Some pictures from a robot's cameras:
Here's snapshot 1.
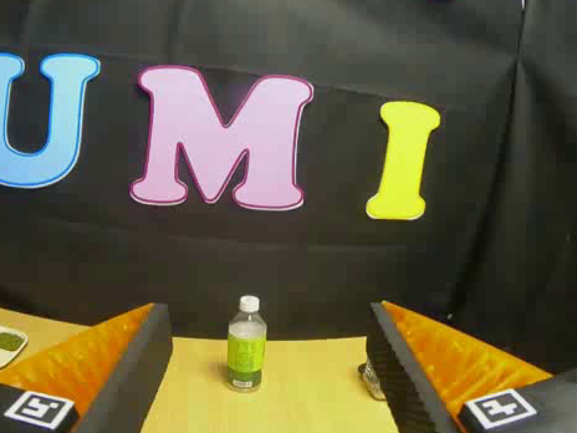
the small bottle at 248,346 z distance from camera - 58.3cm
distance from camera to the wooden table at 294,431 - 53.5cm
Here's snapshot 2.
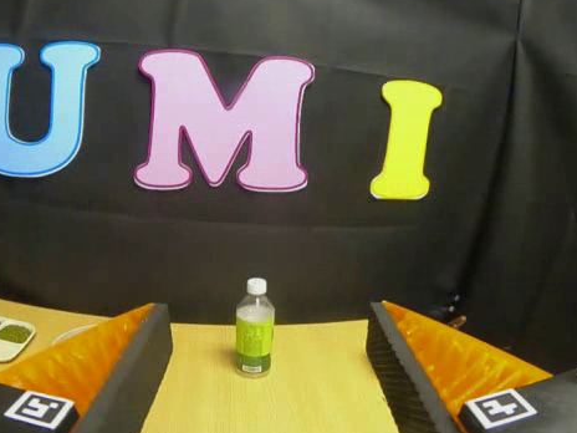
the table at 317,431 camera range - 50.6cm
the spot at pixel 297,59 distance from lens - 73.9cm
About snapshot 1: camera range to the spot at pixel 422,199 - 87.6cm
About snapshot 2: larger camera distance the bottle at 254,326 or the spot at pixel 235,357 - the spot at pixel 235,357
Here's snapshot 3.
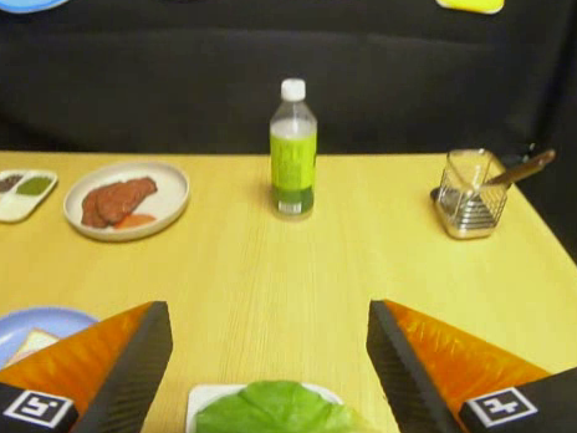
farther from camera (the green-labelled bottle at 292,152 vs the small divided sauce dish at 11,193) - the small divided sauce dish
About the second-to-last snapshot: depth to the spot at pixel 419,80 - 79.8cm
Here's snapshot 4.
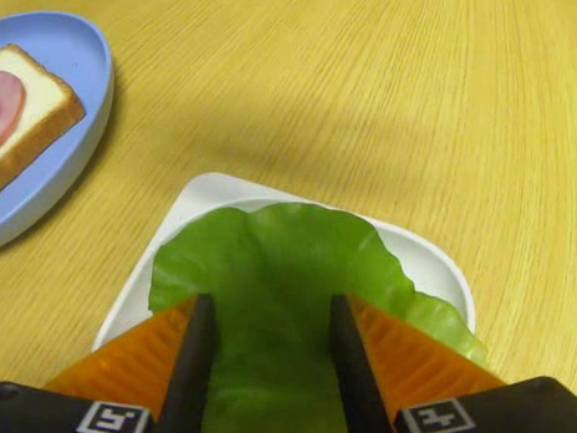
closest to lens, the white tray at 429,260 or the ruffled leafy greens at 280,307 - the ruffled leafy greens
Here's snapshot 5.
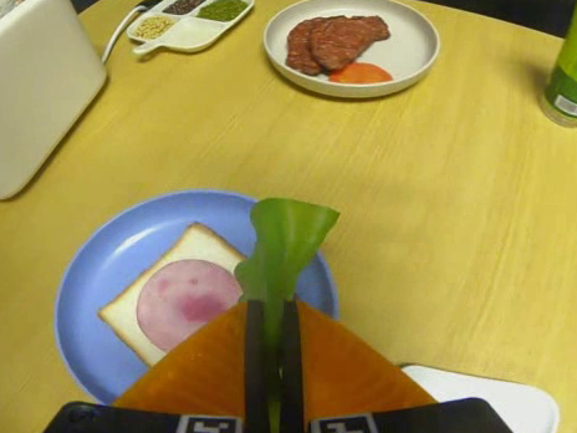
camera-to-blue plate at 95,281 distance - 28.2cm
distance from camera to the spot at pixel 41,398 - 24.5cm
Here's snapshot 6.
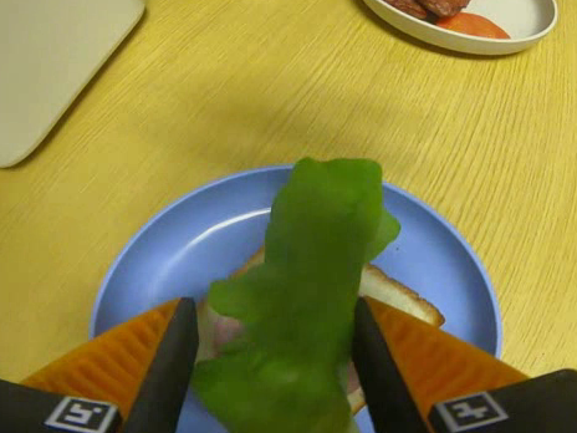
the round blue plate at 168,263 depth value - 20.9cm
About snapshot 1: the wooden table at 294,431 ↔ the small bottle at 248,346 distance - 17.1cm
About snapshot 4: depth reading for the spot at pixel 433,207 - 19.3cm
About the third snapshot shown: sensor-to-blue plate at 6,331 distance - 34.2cm
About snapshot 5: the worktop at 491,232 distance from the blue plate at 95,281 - 30.8cm
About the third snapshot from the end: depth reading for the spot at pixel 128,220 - 18.7cm
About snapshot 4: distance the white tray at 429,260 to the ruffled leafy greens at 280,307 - 7.2cm
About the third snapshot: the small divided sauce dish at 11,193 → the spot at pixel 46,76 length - 28.5cm
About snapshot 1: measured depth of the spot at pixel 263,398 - 61.4cm
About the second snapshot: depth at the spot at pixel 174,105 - 72.1cm
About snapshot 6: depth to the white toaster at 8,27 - 18.6cm
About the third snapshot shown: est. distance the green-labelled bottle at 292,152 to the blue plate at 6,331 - 41.0cm
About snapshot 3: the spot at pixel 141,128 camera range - 74.6cm
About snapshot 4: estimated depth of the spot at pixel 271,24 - 25.6cm
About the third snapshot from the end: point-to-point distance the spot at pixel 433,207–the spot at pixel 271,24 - 18.3cm
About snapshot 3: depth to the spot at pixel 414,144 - 77.1cm
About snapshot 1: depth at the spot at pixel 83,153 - 71.9cm
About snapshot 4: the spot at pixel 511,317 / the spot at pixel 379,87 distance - 16.5cm
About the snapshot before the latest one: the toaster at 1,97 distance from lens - 28.7cm
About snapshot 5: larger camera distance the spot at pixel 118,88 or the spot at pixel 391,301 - the spot at pixel 118,88
